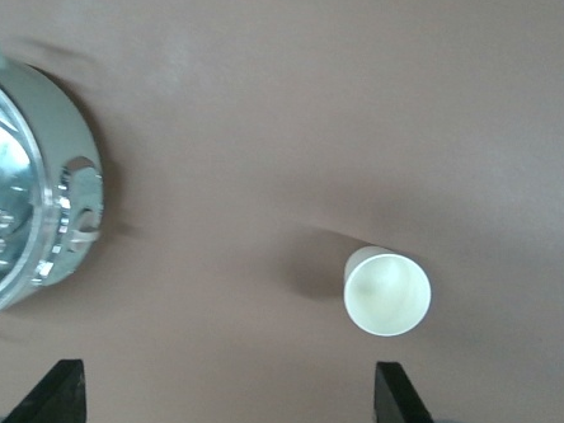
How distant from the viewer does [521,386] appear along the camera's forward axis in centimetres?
55.8

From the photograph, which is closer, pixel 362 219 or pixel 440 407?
pixel 362 219

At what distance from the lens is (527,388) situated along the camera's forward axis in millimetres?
559

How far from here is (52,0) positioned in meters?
0.477

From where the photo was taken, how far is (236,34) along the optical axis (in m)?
0.488

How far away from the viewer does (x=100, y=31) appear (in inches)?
19.04

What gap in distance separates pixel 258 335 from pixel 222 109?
24.6 centimetres

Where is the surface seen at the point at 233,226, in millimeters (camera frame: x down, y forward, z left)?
(16, 520, 52)

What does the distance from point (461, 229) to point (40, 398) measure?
0.475 meters

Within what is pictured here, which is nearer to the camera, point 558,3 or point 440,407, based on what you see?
point 558,3

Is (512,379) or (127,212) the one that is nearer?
(127,212)

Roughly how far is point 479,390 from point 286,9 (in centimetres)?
46.0

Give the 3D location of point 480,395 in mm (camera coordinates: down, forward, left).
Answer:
(205, 559, -221)

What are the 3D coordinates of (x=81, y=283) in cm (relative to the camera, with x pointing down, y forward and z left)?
(7.9, 52.7, 21.8)

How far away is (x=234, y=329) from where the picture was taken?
0.539 metres

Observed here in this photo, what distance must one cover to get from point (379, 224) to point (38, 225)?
328mm

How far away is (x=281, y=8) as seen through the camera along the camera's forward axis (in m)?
0.485

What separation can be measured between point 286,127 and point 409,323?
224mm

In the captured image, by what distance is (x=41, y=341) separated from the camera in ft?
1.760

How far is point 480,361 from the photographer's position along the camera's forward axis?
0.553m

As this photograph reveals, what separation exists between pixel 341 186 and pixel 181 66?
0.204 meters
